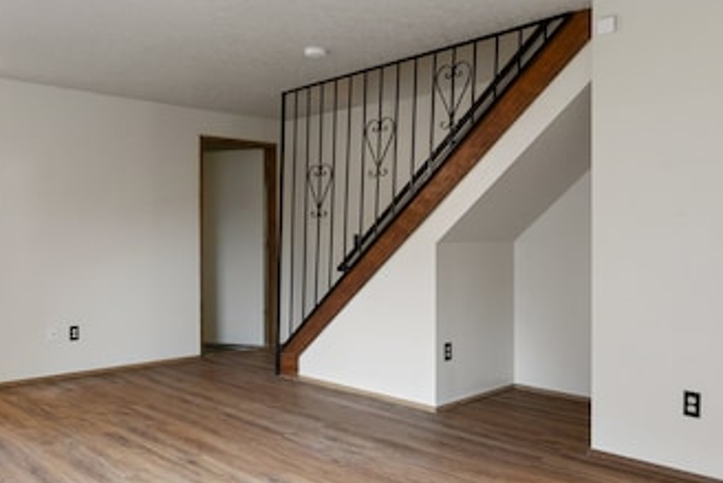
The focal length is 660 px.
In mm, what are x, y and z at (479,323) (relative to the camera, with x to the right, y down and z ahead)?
(813, 572, 4632)

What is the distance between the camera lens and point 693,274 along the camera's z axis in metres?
3.04

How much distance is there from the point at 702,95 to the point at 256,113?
423cm

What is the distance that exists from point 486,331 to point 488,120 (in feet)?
5.18

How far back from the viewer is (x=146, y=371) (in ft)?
17.7

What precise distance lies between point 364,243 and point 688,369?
2.35m

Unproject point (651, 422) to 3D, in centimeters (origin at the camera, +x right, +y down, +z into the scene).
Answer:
(137, 86, 316)

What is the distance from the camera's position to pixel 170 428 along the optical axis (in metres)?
3.81

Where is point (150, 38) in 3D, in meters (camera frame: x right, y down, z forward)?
(-1.26, -1.20, 3.91)

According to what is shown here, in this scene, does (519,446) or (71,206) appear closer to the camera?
(519,446)

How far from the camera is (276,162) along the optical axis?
666 centimetres

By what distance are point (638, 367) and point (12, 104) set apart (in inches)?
180

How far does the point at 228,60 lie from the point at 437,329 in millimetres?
2266

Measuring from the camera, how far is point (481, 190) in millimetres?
3955

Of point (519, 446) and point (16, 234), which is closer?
point (519, 446)

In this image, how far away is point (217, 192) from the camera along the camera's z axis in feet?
23.2

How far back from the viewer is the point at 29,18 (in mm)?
3510

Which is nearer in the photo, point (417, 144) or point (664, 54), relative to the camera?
point (664, 54)

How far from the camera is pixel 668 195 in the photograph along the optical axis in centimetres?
312

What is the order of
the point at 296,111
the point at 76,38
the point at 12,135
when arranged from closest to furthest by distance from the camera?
the point at 76,38
the point at 12,135
the point at 296,111

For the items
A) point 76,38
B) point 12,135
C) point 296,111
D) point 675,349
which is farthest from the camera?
point 296,111

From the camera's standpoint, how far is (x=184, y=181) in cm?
591

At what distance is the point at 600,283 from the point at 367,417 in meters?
1.65
